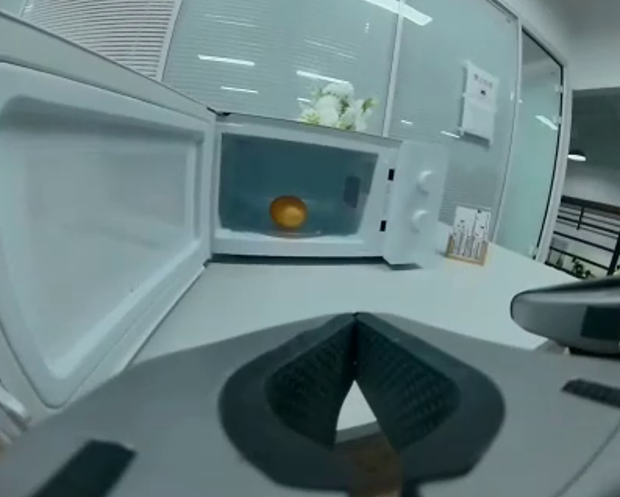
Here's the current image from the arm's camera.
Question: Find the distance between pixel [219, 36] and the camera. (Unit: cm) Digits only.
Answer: 75.7

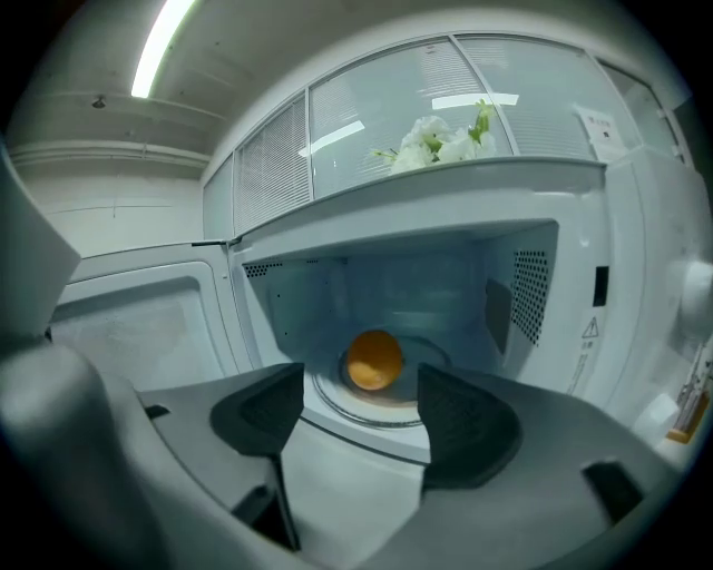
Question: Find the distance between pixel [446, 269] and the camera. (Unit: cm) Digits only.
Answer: 31.8

